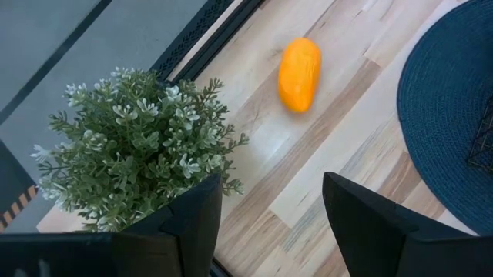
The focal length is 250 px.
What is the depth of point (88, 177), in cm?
19.6
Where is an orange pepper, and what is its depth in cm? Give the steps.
Position in the image: (300, 68)
Edges: (291, 109), (307, 38)
Span in pixels = sqrt((307 - 291)**2 + (109 - 38)**2) = 73 px
Real span ~ 10.7 cm
Distance = focal length * real span / span in pixels = 250 * 10.7 / 73 = 36.6 cm
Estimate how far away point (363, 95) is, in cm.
37.0
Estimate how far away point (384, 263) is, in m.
0.065
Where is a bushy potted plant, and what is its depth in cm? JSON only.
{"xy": [148, 134], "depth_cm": 20.4}
